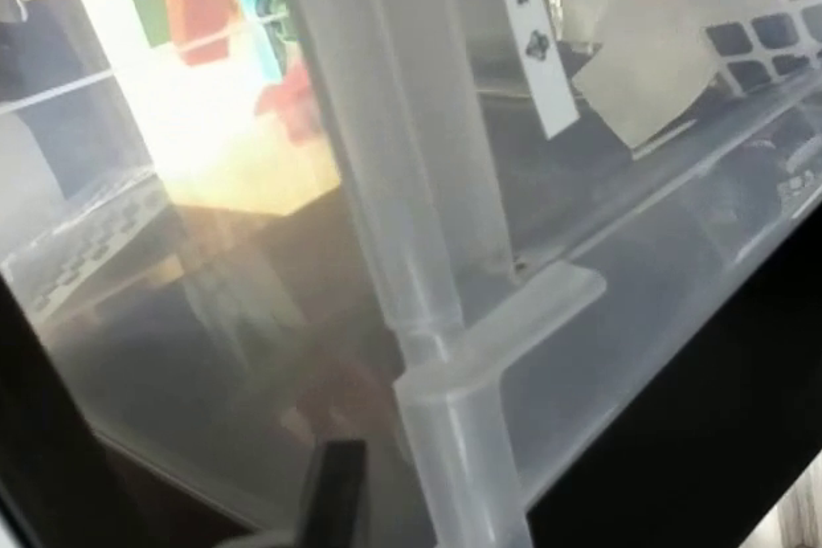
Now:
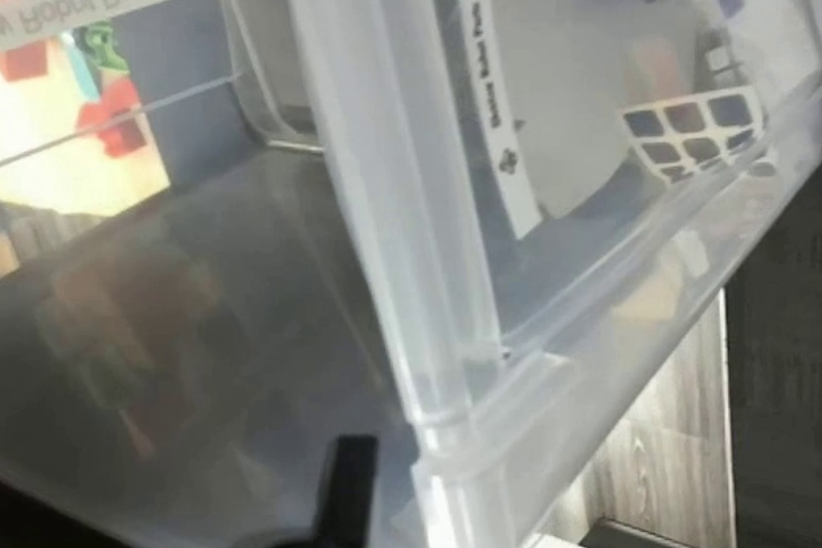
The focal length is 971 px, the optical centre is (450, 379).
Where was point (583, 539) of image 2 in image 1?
out of view
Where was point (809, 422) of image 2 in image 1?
out of view
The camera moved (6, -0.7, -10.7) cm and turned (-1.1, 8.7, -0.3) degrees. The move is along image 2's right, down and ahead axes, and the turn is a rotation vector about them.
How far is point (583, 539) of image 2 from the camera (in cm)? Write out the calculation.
In image 1: out of view, so can't triangulate
Depth by eye ≈ 210.9 cm
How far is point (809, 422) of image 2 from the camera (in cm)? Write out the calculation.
In image 1: out of view, so can't triangulate
Depth by eye ≈ 165.9 cm
